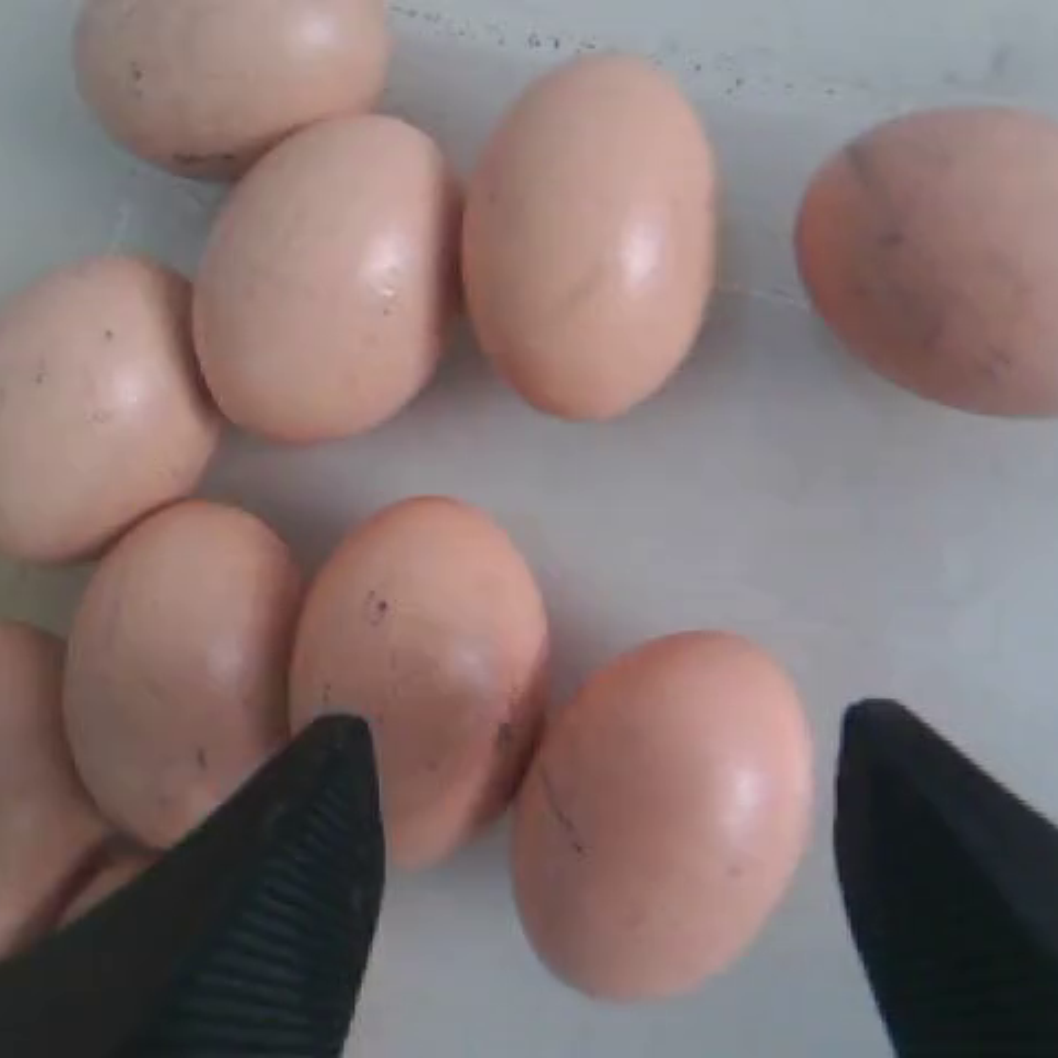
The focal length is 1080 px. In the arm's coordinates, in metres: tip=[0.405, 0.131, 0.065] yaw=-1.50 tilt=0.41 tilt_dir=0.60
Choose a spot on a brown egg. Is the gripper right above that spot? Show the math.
Brown egg: at (995, 258)
Where the gripper would land: (649, 724)
Offset right in the image ≈ 0.046 m
Offset up in the image ≈ 0.065 m
Image right, in the arm's axes = (cos(yaw), sin(yaw)) = (cos(-1.50), sin(-1.50)) = (0.071, -0.997)
Image up, in the arm's axes = (-sin(yaw), cos(yaw)) = (0.997, 0.071)
Move = offset right × image right + offset up × image up = 0.046 × (0.071, -0.997) + 0.065 × (0.997, 0.071) = (0.068, -0.041) m
Goal = tip + move = (0.405, 0.131) + (0.068, -0.041) = (0.473, 0.090) m
Length of the move = √(0.068² + (-0.041)²) = 0.079 m
Lined up (within 0.02 m)? 0.079 ≥ 0.02, so no
